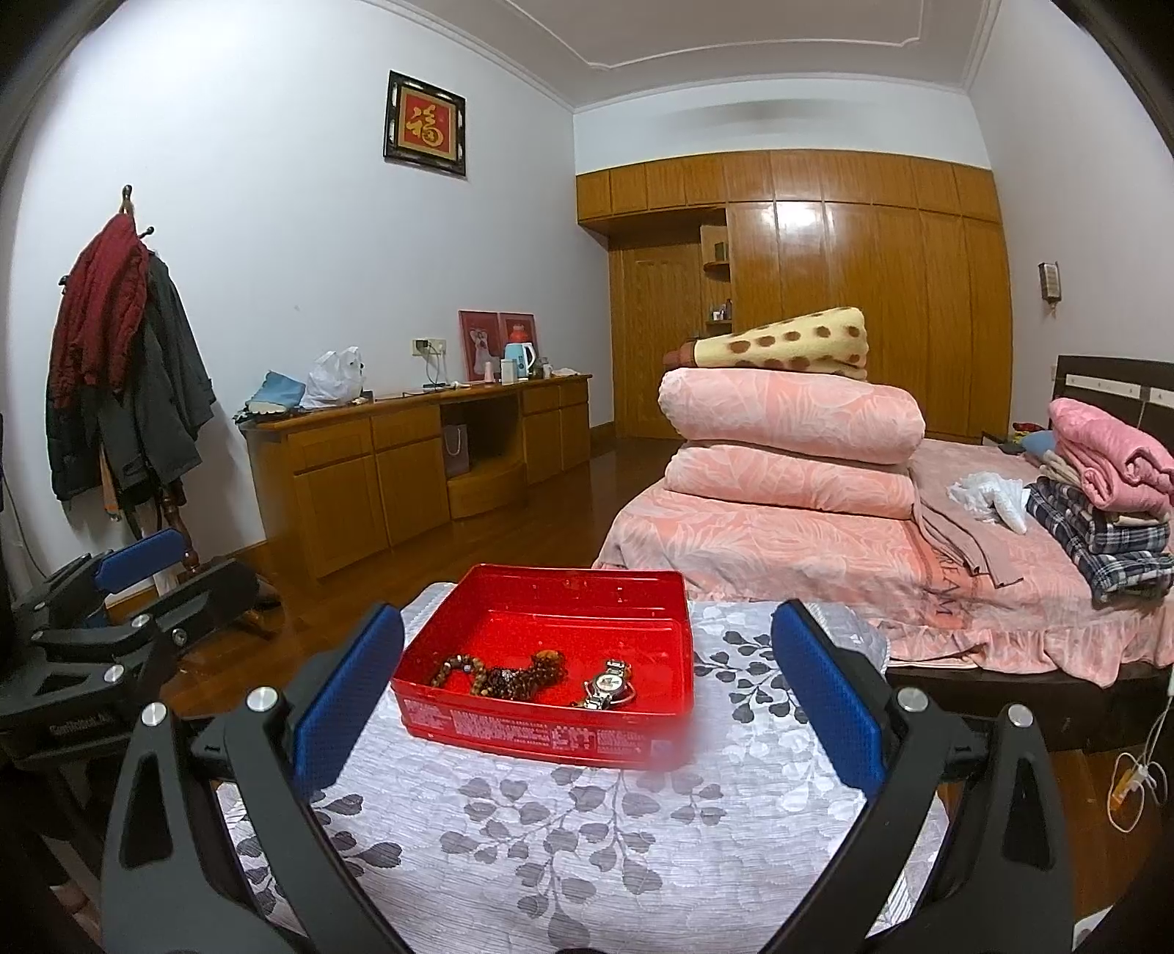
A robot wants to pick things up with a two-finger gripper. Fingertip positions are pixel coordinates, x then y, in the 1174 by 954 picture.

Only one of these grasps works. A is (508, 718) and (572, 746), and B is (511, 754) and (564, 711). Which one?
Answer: B

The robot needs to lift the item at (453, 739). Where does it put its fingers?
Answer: [[659, 707], [714, 704]]

